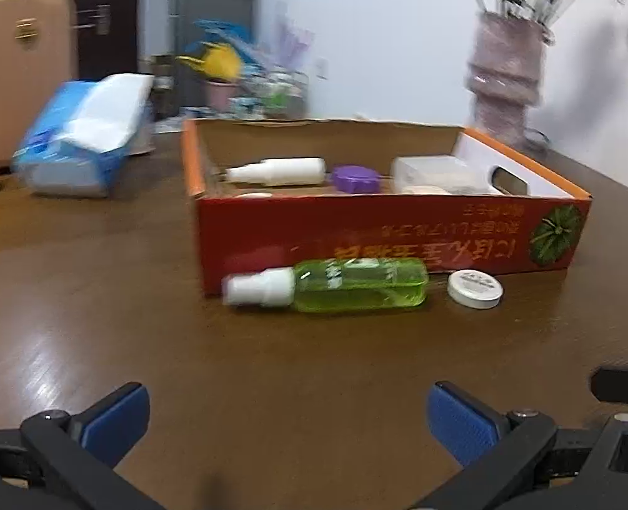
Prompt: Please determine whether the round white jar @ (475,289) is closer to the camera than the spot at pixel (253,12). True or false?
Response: true

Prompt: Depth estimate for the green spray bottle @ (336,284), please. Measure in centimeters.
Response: ~28.5 cm

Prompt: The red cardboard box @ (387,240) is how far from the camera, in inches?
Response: ~12.4 in

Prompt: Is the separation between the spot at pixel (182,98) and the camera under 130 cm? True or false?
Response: false

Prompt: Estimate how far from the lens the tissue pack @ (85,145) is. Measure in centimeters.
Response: ~39.1 cm

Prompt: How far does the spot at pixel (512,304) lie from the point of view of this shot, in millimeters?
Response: ~328 mm

